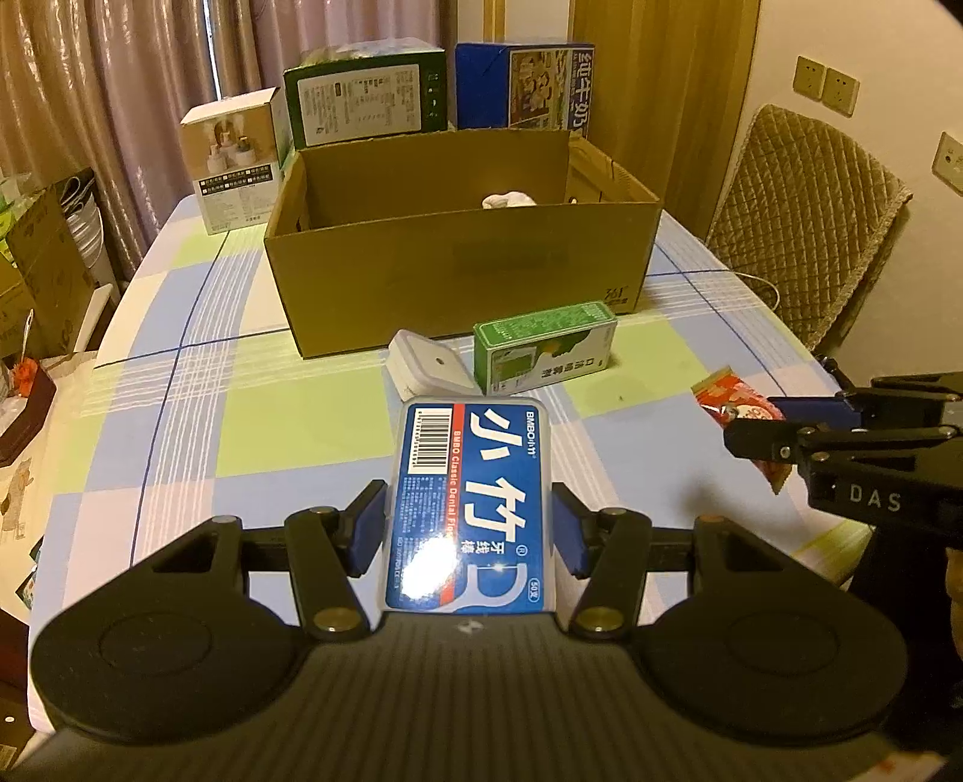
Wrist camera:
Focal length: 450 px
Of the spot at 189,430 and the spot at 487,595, the spot at 189,430 is lower.
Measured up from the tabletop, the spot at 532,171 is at 77 mm.
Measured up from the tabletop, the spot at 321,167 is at 108 mm.
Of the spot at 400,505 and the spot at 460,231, the spot at 400,505 is higher.
